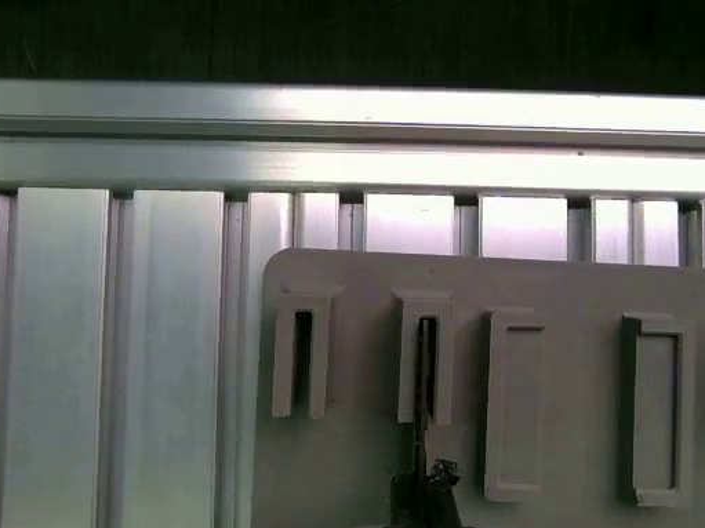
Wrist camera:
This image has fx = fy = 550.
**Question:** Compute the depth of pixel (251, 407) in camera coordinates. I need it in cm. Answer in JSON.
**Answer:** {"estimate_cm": 18.4}

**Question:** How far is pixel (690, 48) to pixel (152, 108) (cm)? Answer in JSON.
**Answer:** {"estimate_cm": 113.6}

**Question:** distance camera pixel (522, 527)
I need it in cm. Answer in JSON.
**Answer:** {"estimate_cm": 17.6}

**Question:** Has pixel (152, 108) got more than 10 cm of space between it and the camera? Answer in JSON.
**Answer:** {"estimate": true}

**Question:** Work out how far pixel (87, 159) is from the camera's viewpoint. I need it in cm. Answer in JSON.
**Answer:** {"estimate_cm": 19.0}

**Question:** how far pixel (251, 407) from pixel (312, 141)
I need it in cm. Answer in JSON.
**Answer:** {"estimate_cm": 9.2}

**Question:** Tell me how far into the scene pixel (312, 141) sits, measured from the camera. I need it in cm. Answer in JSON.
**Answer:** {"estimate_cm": 18.9}

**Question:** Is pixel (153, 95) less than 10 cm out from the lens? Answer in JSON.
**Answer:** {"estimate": false}

